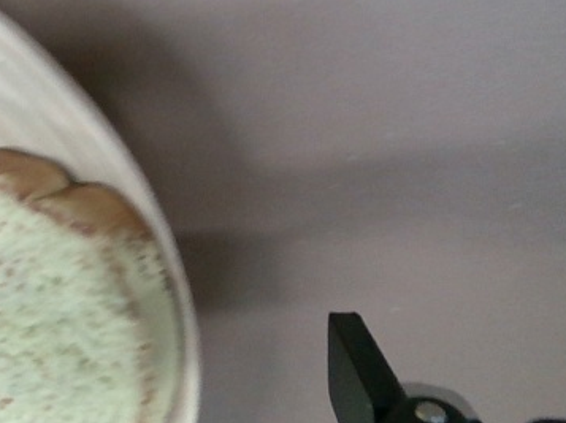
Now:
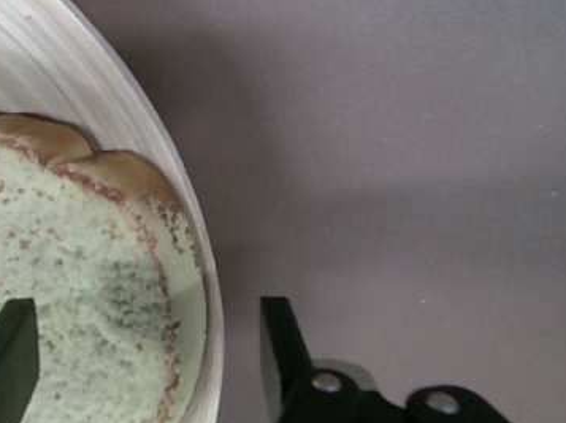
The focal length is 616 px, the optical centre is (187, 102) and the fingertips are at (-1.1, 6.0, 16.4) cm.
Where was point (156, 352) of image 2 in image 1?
[131, 369]
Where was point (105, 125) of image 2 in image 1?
[80, 158]
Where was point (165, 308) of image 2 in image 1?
[136, 330]
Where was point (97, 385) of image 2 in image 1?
[83, 398]
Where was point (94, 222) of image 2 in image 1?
[69, 253]
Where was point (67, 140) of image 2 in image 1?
[43, 175]
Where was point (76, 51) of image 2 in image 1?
[49, 93]
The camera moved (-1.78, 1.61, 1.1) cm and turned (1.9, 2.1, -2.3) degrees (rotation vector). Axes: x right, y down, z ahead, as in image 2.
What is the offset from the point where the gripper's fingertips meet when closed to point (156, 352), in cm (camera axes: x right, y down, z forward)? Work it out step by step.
Match in image 1: (131, 369)
Lens distortion: small
With the camera's turn undone = (131, 369) rotated by (-1.9, -2.1, 2.3) degrees = (96, 392)
Disparity in x = 96 - 156 = -60 px
Pixels from centre = 96 - 187 = -91 px
Depth = (focal length * move right - pixels from centre * move ahead) / disparity = (616 * (-1.78) - (-91) * 1.1) / (-60) = (-1096.48 - (-100.1)) / (-60) = -996.38 / (-60) = 16.6 cm
Right of the camera = (x - centre x) * depth / focal length = (156 - 187) * 16.6 / 616 = -0.8 cm
Down from the camera = (y - centre y) * depth / focal length = (352 - 102) * 16.6 / 616 = 6.7 cm
From the fingertips = (right, down, depth) - fingertips = (-0.8, 6.7, 16.6) - (-1.1, 6.0, 16.4) = (0.3, 0.7, 0.2) cm
Between the fingers? yes
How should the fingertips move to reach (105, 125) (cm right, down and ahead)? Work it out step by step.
Match in image 1: (80, 158)
Lens distortion: small
With the camera's turn undone = (80, 158) rotated by (-1.9, -2.1, 2.3) degrees = (54, 174)
Disparity in x = 54 - 105 = -51 px
Pixels from centre = 54 - 187 = -133 px
Depth = (focal length * move right - pixels from centre * move ahead) / disparity = (616 * (-1.78) - (-133) * 1.1) / (-51) = (-1096.48 - (-146.3)) / (-51) = -950.18 / (-51) = 18.6 cm
Right of the camera = (x - centre x) * depth / focal length = (105 - 187) * 18.6 / 616 = -2.5 cm
Down from the camera = (y - centre y) * depth / focal length = (125 - 102) * 18.6 / 616 = 0.7 cm
From the fingertips = (right, down, depth) - fingertips = (-2.5, 0.7, 18.6) - (-1.1, 6.0, 16.4) = (-1.4, -5.3, 2.2) cm
Between the fingers? no
